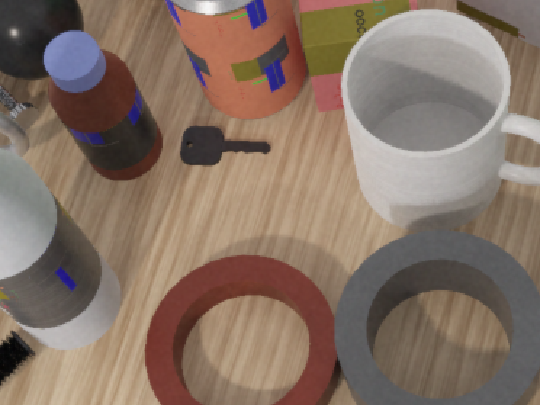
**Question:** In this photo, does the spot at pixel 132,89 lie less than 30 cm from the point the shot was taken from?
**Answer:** no

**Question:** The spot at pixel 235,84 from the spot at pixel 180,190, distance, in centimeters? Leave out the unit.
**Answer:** 7.5

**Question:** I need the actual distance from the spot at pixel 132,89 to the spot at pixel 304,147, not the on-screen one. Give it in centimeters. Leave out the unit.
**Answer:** 11.1

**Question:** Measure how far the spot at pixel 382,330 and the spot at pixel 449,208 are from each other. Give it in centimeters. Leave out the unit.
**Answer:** 7.8

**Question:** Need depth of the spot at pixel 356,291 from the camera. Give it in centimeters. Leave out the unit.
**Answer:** 60.6

